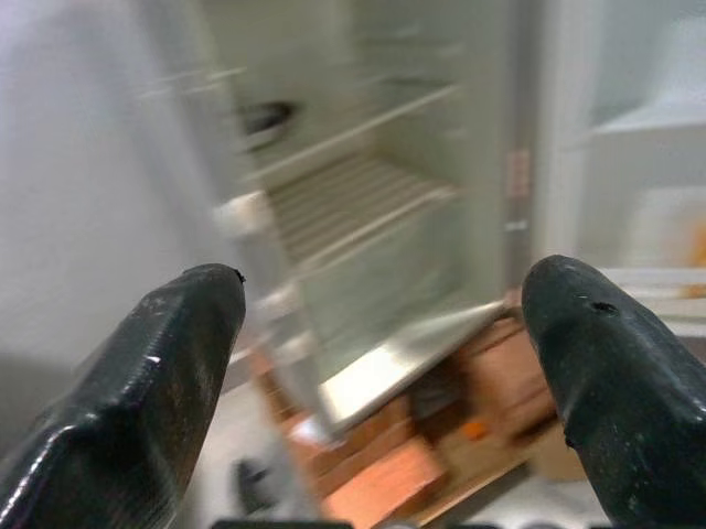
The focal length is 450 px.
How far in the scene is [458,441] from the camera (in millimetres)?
967

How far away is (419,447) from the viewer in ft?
2.985

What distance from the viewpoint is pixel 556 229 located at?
66.4 cm

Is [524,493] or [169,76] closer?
[169,76]

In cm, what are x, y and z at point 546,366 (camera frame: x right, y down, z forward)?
(3.8, 2.0, 8.9)

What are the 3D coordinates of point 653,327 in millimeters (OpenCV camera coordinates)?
(46, 9, 68)

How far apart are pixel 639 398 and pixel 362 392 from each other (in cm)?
78.4

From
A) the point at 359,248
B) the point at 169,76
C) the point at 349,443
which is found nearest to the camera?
the point at 169,76

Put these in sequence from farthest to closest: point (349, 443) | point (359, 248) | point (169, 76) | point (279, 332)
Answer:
point (349, 443) > point (359, 248) > point (279, 332) > point (169, 76)

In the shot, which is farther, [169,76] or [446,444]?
[446,444]

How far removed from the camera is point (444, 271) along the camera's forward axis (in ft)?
3.028

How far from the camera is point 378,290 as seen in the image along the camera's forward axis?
2.727ft

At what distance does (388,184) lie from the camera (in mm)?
824

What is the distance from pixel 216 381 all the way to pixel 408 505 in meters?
0.890

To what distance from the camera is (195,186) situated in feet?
1.512

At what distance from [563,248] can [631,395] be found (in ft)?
2.193

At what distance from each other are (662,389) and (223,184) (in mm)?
433

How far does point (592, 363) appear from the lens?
73mm

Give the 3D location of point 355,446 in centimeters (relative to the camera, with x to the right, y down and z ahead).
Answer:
(-0.3, 35.2, 86.5)

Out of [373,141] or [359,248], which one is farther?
[373,141]

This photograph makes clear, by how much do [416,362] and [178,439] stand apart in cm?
80.8

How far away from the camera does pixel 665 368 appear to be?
6.1cm
